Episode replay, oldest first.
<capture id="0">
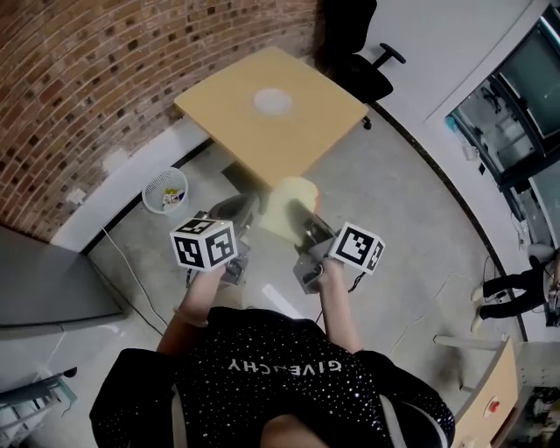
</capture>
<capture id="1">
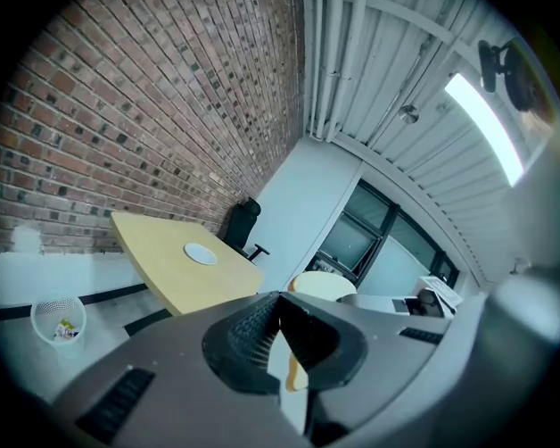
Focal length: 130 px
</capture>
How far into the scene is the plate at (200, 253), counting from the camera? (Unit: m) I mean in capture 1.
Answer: 0.55
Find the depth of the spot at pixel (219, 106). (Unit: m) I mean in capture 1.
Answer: 0.65
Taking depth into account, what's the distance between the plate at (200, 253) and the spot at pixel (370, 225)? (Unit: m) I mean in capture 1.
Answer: 2.47
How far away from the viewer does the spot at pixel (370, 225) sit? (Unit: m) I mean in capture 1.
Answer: 2.09
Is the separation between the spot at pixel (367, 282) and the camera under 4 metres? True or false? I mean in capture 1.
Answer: true
